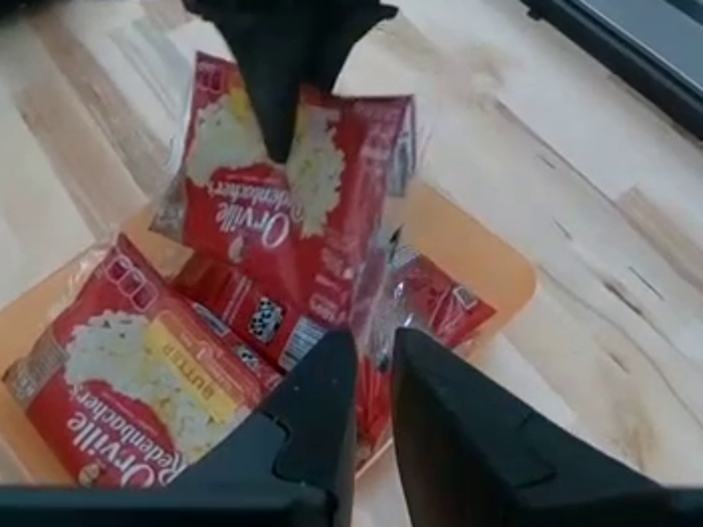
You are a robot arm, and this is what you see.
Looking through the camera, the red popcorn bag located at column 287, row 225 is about 30 cm away.
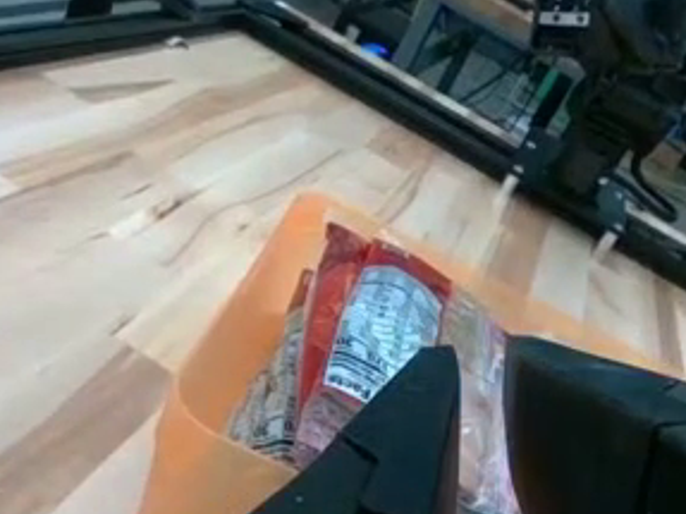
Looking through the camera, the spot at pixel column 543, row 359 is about 9 cm away.
